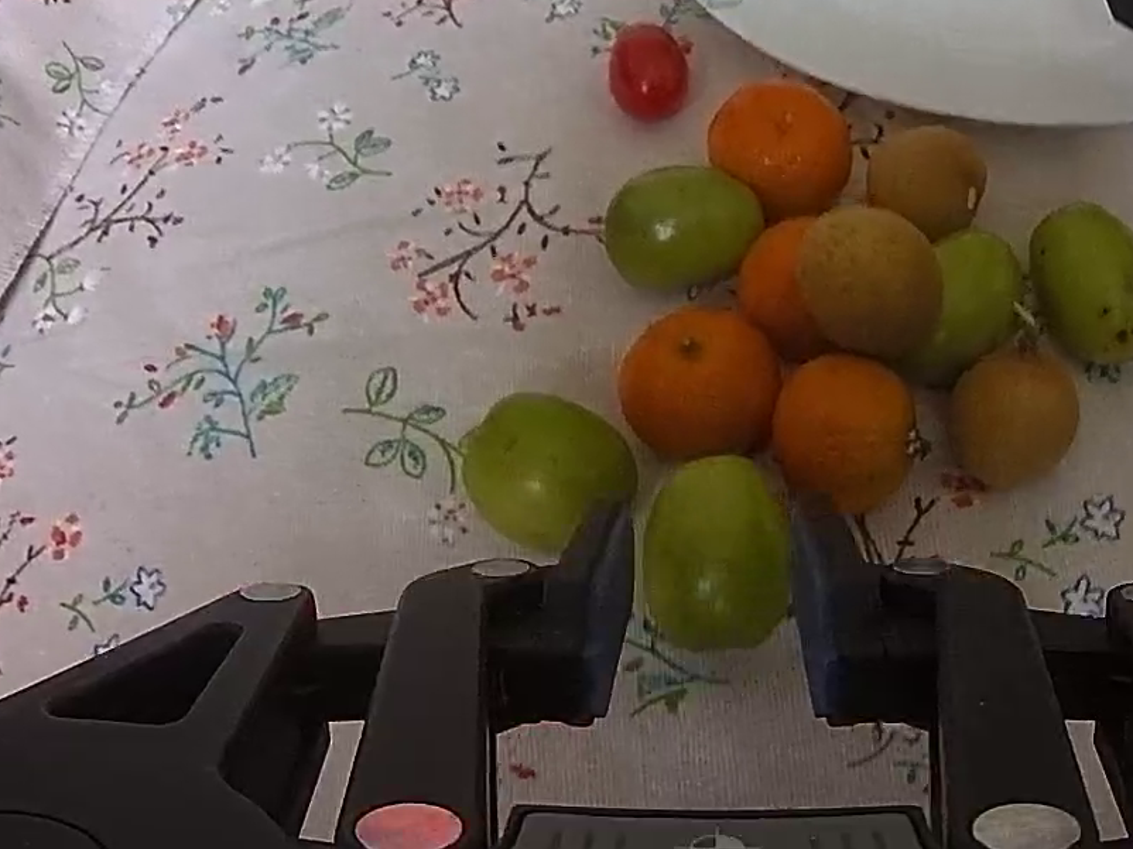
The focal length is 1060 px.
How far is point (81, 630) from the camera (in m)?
0.190
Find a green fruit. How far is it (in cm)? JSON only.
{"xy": [716, 551], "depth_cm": 14.5}
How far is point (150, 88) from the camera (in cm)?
30.2
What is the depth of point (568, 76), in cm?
28.9
